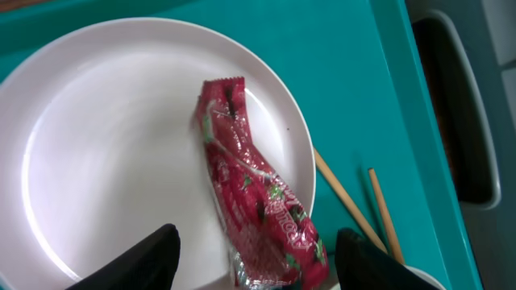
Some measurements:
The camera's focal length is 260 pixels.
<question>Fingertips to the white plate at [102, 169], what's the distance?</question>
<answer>approx 115mm</answer>
